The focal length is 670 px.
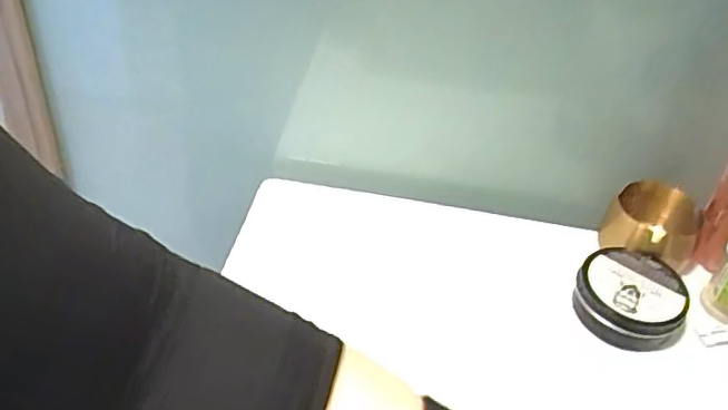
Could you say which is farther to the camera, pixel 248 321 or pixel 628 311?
pixel 628 311

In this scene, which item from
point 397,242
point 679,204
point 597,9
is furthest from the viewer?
point 597,9

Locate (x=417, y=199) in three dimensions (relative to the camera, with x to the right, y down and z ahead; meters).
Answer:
(0.051, -0.005, 0.627)

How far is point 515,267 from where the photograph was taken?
65.3 centimetres

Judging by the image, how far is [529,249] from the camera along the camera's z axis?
64.0cm

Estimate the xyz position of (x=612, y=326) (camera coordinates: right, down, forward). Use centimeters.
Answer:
(19.1, 9.4, 51.3)

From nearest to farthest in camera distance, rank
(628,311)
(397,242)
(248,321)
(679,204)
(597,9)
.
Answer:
(248,321) → (628,311) → (679,204) → (397,242) → (597,9)

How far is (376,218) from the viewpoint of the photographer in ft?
2.107

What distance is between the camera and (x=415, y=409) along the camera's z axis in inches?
11.99

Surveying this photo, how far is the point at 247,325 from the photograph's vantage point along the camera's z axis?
293mm

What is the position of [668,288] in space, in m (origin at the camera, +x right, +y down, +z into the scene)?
(0.238, 0.065, 0.521)

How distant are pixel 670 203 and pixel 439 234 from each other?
0.209m

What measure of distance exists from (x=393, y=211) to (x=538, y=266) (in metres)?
0.153

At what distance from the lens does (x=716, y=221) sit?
0.575 m

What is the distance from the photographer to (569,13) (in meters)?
1.139

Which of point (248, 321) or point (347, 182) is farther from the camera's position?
point (347, 182)

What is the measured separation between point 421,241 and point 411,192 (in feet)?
0.177

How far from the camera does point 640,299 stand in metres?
0.516

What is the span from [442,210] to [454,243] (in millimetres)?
42

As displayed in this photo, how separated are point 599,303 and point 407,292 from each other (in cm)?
21.7

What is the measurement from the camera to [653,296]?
0.515 meters

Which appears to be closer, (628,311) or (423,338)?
(628,311)
